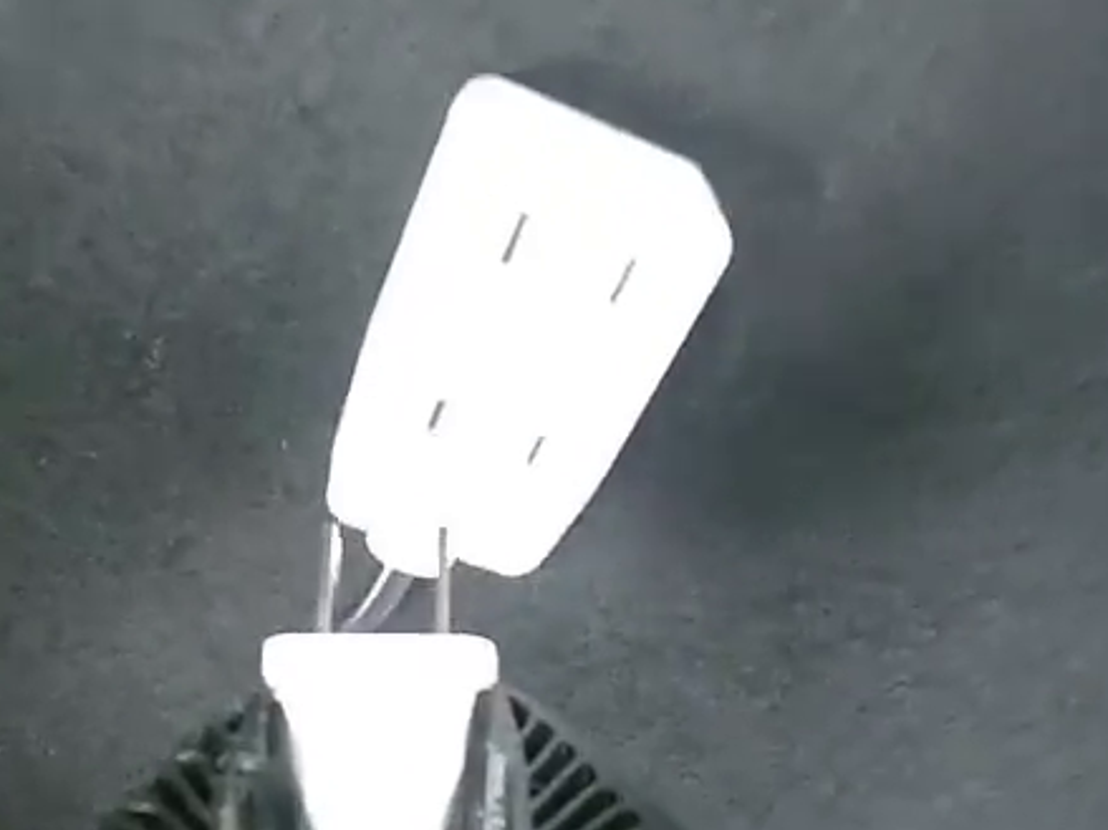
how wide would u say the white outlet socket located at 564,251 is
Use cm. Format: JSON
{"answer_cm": 3.1}
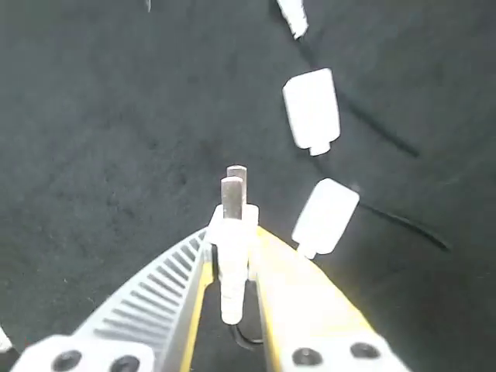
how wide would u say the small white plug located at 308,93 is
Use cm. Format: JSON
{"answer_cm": 3.6}
